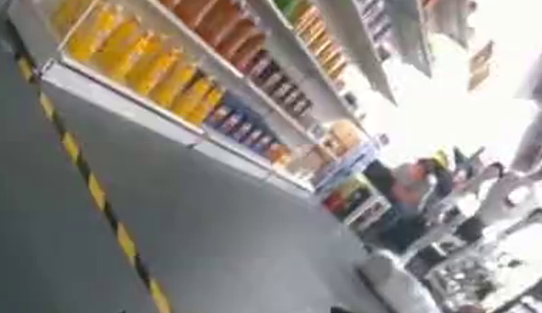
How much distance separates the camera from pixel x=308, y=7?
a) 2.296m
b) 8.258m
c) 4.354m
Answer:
a
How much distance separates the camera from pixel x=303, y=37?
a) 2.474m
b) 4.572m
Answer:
a
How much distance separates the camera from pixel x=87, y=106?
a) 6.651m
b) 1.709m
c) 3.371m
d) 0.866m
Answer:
b
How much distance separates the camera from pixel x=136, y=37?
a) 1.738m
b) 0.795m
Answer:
a
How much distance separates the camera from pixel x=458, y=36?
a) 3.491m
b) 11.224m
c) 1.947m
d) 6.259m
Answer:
a
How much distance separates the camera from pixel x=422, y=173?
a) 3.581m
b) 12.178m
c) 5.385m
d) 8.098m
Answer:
c
